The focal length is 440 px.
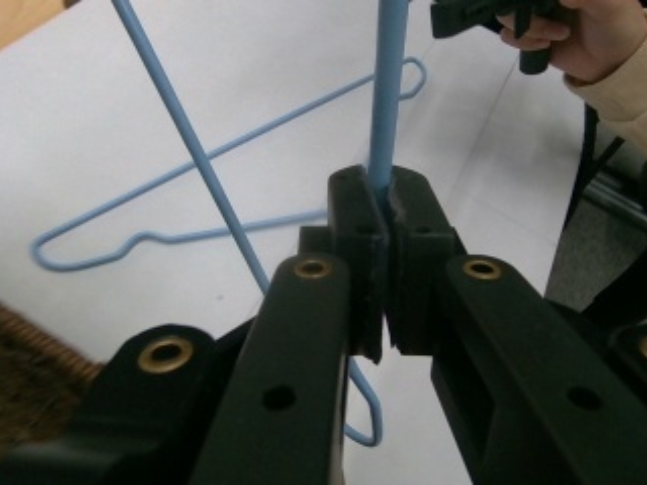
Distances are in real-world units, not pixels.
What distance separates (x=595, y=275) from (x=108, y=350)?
1.272 meters

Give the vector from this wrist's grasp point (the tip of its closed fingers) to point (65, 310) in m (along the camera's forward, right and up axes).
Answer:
(0.184, -0.177, -0.049)

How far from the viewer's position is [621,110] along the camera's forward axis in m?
0.354

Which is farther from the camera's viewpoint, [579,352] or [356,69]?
[356,69]

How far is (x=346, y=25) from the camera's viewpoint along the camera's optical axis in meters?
0.475

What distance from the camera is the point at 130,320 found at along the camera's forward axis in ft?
0.972

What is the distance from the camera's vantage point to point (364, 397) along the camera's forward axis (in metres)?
0.292

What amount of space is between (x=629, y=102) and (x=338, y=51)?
271 mm

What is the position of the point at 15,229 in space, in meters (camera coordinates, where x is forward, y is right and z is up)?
(0.310, -0.211, 0.009)

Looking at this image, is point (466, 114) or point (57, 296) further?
point (466, 114)

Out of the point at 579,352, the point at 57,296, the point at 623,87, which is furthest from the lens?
the point at 623,87

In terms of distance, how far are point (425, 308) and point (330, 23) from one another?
457 mm

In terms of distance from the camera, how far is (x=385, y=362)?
31.4 centimetres

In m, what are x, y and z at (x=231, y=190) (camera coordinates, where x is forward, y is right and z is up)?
(0.355, -0.073, 0.041)

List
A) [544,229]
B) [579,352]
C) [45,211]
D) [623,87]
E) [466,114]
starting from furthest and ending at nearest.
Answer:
[466,114], [544,229], [623,87], [45,211], [579,352]

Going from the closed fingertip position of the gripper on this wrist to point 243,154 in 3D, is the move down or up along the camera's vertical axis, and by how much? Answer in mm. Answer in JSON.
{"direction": "up", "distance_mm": 70}

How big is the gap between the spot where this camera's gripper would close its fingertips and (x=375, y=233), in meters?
0.018

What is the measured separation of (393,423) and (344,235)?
0.806 ft

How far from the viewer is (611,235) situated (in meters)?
1.260

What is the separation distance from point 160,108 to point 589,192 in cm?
130.1

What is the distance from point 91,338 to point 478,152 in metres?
0.363

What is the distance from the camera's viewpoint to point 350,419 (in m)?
0.291

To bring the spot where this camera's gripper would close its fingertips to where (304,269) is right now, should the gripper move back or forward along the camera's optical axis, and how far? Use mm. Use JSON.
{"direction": "back", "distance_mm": 24}

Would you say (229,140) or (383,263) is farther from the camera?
(229,140)

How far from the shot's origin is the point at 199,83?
0.399m

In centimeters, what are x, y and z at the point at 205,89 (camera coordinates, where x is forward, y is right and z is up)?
(39.7, -10.5, 13.7)

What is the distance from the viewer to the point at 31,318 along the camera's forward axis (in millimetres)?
286
